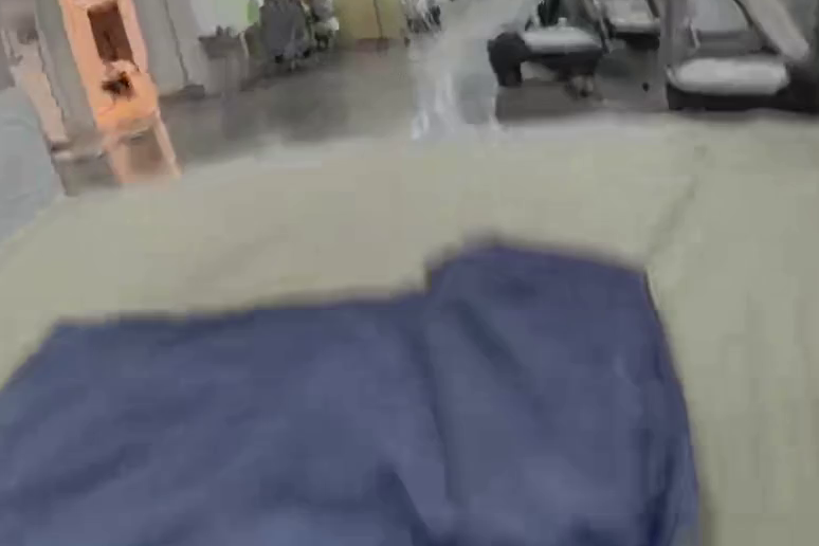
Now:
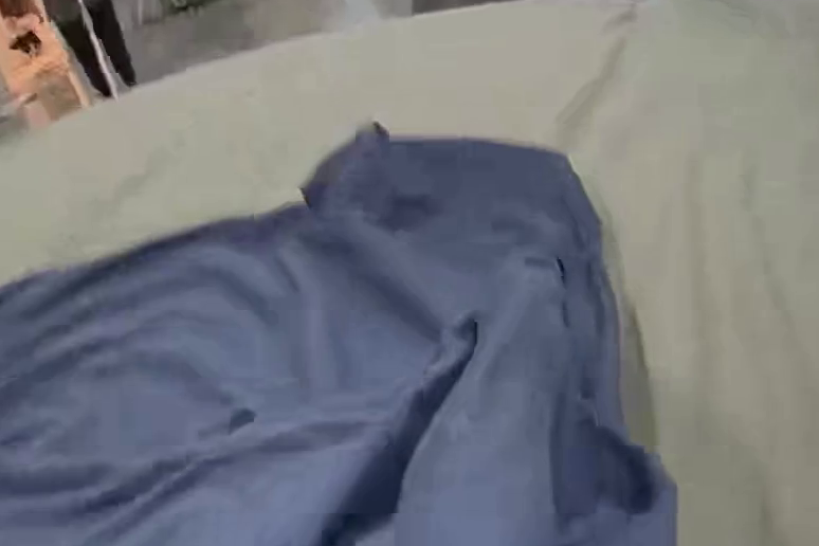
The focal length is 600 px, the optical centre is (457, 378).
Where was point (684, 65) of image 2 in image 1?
[752, 197]
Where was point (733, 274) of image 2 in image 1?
[781, 388]
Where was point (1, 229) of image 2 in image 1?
[114, 267]
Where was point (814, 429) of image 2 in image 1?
out of view
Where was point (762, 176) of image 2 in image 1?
[812, 305]
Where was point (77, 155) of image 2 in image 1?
[189, 210]
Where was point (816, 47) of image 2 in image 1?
out of view
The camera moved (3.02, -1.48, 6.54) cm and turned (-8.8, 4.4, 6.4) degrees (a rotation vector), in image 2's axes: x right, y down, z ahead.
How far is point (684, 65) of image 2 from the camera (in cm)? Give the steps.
In image 1: (752, 197)
Lens distortion: too large to triangulate
Depth ≈ 54.0 cm
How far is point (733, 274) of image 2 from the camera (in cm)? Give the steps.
In image 1: (781, 388)
Lens distortion: too large to triangulate
Depth ≈ 30.8 cm
